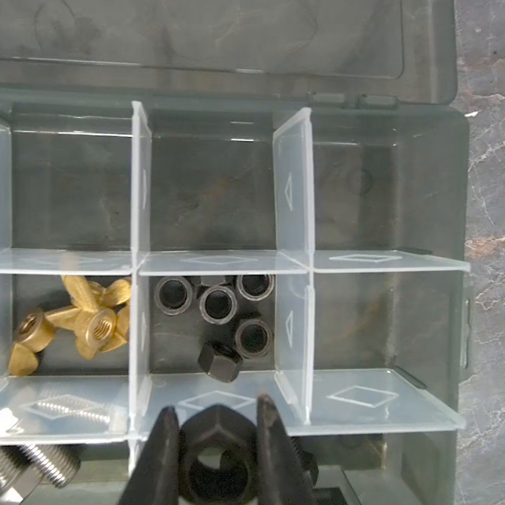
The breadth of the dark nut at (253, 333) is about 2.2 cm.
The distance between the lens and the dark nut at (253, 333) is 19.9 cm.
The black nut at (218, 488) is at a depth of 8.7 cm.
